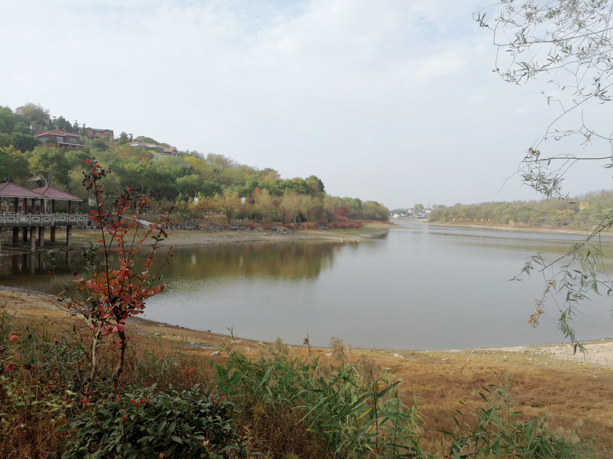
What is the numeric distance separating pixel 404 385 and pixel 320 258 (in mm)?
23522

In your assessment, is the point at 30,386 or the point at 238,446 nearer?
the point at 238,446

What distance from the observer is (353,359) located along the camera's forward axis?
22.3 feet

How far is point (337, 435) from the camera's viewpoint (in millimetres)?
2482

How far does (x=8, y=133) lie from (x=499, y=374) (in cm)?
7086

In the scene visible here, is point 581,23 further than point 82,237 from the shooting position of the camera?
No

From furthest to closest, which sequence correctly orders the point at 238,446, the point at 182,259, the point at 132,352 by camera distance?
the point at 182,259
the point at 132,352
the point at 238,446

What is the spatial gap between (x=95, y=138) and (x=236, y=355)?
80.1 m

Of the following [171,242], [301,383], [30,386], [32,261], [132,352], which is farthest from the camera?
[171,242]

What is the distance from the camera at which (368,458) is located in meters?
2.37

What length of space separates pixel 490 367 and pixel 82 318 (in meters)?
6.89

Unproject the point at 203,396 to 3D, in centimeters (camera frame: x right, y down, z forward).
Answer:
(-60, 97, 221)

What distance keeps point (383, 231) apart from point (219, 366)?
7031 centimetres

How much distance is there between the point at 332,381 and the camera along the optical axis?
2.71m

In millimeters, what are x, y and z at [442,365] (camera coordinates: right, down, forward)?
(2685, 2690, 7488)

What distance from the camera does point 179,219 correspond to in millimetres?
40625

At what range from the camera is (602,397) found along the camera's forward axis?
18.2 ft

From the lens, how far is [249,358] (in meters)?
4.09

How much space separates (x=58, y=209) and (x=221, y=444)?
34607 millimetres

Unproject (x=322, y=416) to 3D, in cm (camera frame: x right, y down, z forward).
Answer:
(11, 127, 259)

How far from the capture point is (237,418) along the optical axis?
2578mm

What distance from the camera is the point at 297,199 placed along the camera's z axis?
55188 mm

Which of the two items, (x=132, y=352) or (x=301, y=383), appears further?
(x=132, y=352)
